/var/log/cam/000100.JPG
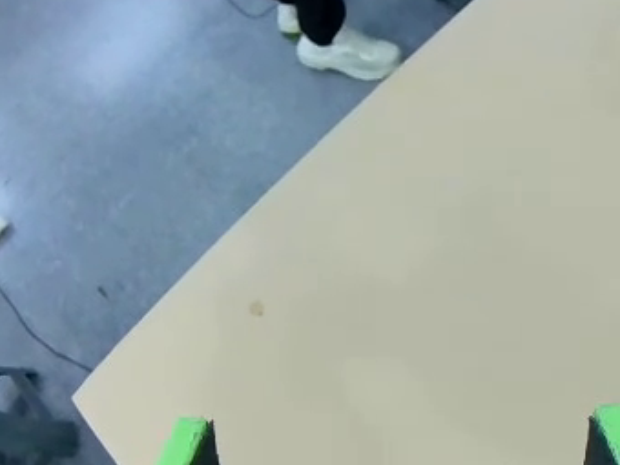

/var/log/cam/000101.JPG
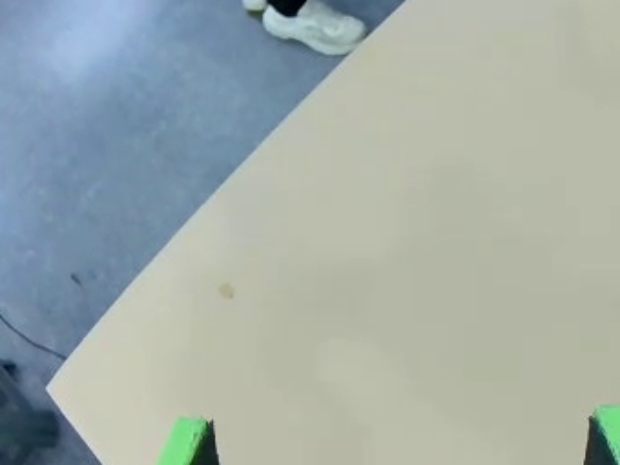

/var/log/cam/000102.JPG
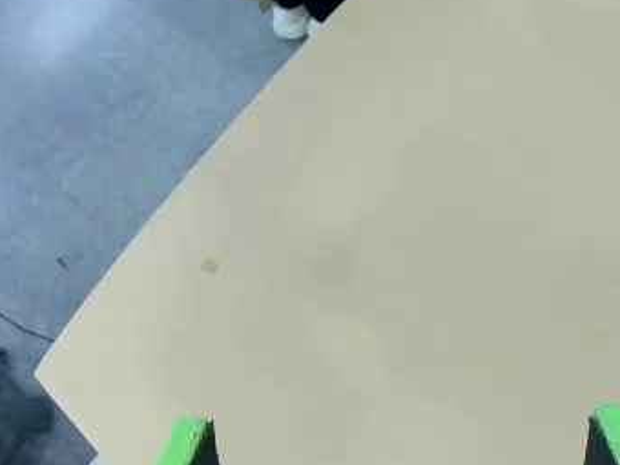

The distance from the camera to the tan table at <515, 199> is two feet.
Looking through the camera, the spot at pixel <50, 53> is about seven feet away.
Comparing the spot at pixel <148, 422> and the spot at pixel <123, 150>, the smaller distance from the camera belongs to the spot at pixel <148, 422>.
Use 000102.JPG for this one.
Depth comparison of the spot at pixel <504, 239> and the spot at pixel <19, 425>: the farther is the spot at pixel <19, 425>.
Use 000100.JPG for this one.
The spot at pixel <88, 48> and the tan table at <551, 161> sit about seven feet from each other.
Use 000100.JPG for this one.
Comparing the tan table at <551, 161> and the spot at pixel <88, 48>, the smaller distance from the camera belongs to the tan table at <551, 161>.
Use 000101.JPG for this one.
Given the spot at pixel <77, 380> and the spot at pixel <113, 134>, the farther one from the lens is the spot at pixel <113, 134>.
